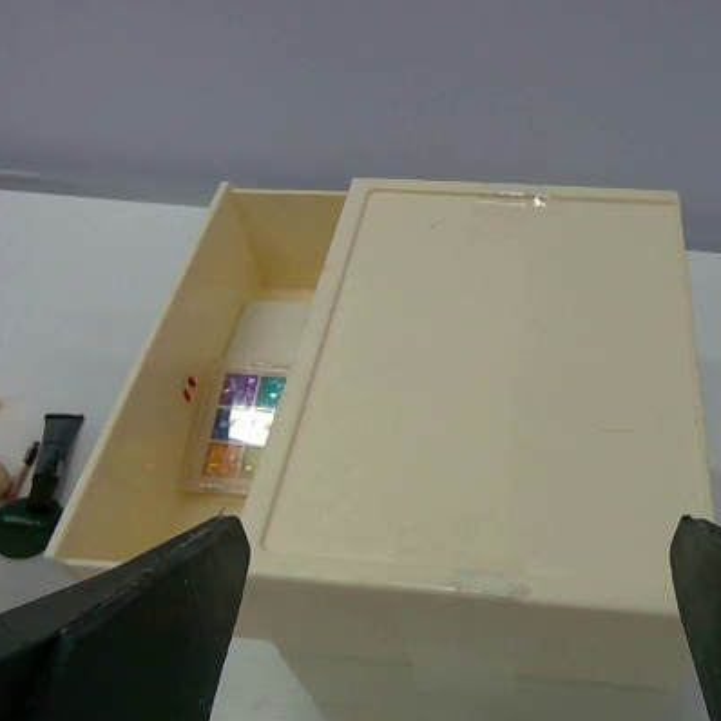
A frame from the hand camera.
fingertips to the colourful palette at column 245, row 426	22.4 cm.
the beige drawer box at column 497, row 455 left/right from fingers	Right by 1.6 cm.
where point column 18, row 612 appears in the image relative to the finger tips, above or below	Below.
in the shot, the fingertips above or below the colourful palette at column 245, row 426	Below.
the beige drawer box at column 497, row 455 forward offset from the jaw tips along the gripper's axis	8.8 cm.
